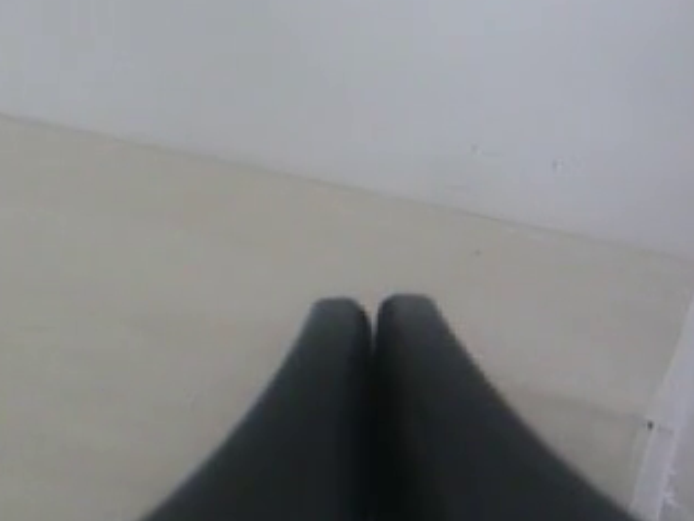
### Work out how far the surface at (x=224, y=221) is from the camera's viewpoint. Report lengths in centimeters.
approximately 53.3 centimeters

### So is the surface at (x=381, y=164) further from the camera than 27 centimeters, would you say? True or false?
true

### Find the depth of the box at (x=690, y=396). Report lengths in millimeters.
approximately 469 millimeters

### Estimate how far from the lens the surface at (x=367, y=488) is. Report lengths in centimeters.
approximately 9.8 centimeters

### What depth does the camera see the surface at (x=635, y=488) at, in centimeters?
approximately 41.1 centimeters

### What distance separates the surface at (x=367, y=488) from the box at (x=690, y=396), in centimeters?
approximately 40.0 centimeters

